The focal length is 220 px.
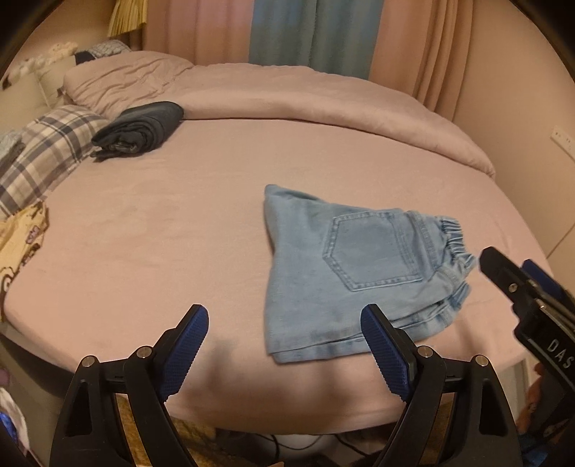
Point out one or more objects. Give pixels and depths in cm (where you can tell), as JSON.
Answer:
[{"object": "yellow printed cloth", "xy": [21, 236]}, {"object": "plaid pillow", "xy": [47, 154]}, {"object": "rolled dark garment", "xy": [140, 129], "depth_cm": 38.6}, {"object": "pink bed", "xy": [187, 215], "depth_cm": 29.4}]

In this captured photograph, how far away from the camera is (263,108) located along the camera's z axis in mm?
554

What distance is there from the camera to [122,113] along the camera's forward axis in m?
0.441

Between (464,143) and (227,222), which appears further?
(464,143)

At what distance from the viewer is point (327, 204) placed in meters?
0.270

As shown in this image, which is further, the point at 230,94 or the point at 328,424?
the point at 230,94

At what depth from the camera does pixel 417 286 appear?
0.199 m

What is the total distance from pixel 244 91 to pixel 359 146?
0.387 meters

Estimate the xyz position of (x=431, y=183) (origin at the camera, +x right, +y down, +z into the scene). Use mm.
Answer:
(350, -143, 433)

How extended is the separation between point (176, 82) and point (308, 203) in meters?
0.993

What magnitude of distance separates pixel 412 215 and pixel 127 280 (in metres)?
0.359

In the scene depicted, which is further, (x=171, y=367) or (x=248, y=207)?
(x=248, y=207)

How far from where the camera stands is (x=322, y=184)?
371 mm

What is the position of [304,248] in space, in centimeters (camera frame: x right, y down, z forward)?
(1.9, 0.5, 23.6)

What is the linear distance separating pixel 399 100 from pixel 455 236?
3.214ft

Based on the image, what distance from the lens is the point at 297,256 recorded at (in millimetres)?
221

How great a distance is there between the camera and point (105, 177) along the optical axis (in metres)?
0.358

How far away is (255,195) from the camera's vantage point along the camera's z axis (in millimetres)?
332
